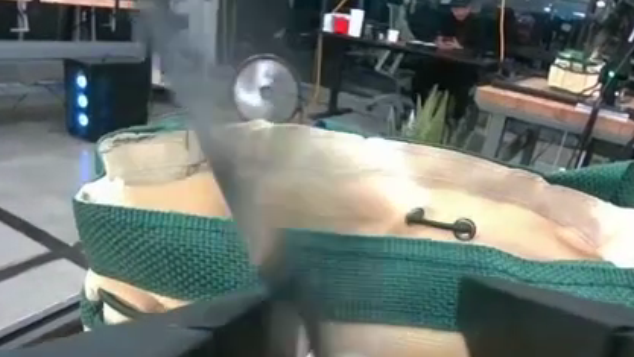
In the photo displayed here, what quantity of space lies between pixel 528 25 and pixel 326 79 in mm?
1667

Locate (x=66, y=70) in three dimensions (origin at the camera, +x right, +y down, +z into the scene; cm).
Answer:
(-145.7, -62.4, 297.0)

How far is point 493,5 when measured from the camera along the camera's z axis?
358.6 cm

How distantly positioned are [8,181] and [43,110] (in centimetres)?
133.3

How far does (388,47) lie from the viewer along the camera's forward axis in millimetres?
3826

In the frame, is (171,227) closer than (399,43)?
Yes

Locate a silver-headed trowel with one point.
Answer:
[236, 151]

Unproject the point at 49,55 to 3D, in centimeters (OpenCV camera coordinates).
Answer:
(-153.1, -70.1, 293.2)

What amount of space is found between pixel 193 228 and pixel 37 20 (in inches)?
135.16

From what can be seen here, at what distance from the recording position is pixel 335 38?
13.543ft

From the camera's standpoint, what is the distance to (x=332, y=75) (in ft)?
14.106

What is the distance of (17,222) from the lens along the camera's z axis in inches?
81.08

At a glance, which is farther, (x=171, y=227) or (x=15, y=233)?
(x=15, y=233)

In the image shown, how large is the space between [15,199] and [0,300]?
772mm

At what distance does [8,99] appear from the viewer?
336.5 centimetres

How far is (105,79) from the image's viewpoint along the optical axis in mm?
2995

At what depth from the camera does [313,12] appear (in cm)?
437.0
